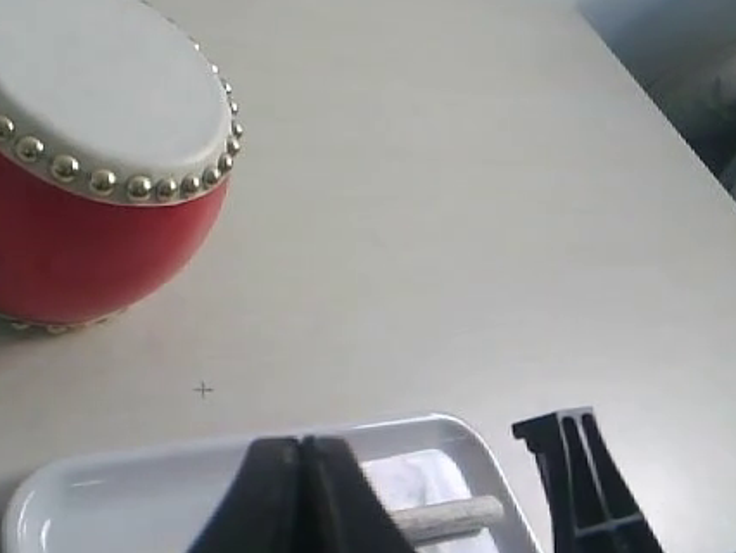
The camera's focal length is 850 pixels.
Prompt: So how far away from us is the spot at x=600, y=196 in this picture? Answer in m.
Response: approximately 0.763 m

Prompt: So how far away from us is the spot at x=237, y=400 in this picture? Answer in m.
Response: approximately 0.401 m

Prompt: So how far away from us is the spot at x=405, y=541 in this picture? Answer in m.
Response: approximately 0.090 m

Prompt: So how far away from us is the spot at x=510, y=26 in this picture? Answer in m.
Response: approximately 0.898 m

